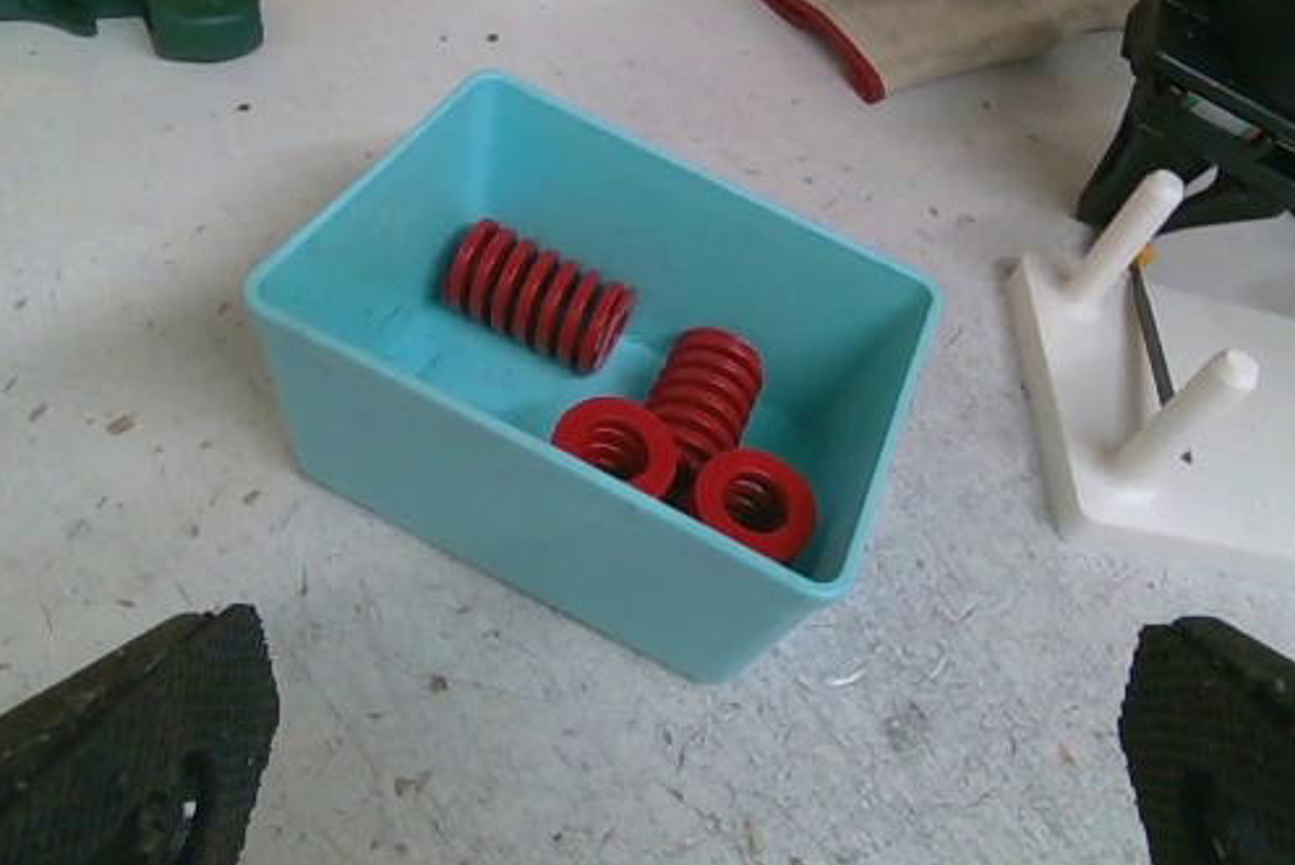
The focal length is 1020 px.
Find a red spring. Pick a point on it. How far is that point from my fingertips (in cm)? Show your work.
Where the fingertips would meet: pixel (710, 676), depth ≈ 9.5 cm
Red spring: pixel (515, 286), depth ≈ 29.8 cm
Ahead = object depth - fingertip depth = 29.8 - 9.5 = 20.3 cm
Right of the fingertips ≈ -5.5 cm
Down from the fingertips ≈ -4.3 cm
Total distance = sqrt(ahead^2 + right^2 + down^2) = sqrt(20.3^2 + (-5.5)^2 + (-4.3)^2) = 21.5 cm
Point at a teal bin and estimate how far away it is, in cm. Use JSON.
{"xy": [421, 416], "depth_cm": 21.8}
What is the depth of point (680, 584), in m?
0.223
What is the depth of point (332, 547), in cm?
25.8
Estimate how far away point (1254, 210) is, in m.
0.367
